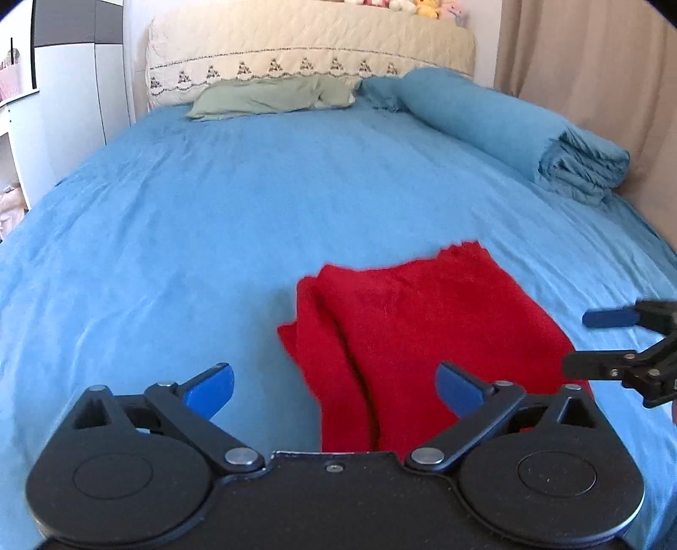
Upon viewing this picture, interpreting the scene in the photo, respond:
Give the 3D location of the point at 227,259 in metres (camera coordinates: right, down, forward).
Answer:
(-0.118, -0.035, 0.328)

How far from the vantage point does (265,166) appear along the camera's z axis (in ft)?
1.826

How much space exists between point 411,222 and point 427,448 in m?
0.393

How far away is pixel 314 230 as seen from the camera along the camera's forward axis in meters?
0.385

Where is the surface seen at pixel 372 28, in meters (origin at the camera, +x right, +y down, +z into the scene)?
(0.189, -1.342, 1.172)

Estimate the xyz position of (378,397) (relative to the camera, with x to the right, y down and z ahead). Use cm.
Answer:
(2.7, 6.6, 18.7)

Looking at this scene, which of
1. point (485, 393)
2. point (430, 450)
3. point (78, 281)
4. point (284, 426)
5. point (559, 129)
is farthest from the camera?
point (559, 129)

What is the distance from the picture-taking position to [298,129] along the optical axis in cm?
79.2

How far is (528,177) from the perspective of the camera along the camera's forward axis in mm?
583

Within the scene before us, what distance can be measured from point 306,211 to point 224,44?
4.553ft

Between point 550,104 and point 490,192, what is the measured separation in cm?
87.0

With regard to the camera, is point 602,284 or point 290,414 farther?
point 602,284

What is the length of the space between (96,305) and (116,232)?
0.159 metres

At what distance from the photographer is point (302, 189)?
18.98 inches

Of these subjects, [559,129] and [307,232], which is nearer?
[307,232]

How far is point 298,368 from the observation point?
0.764 feet

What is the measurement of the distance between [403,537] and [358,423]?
0.144 m

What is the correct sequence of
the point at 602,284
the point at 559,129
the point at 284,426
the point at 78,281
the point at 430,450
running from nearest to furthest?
1. the point at 430,450
2. the point at 284,426
3. the point at 78,281
4. the point at 602,284
5. the point at 559,129

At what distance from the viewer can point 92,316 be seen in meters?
0.252

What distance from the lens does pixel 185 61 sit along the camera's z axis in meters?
1.112

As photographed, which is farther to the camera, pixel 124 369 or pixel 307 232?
pixel 307 232

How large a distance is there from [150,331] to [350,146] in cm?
60.6

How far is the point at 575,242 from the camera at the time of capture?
1.383 feet
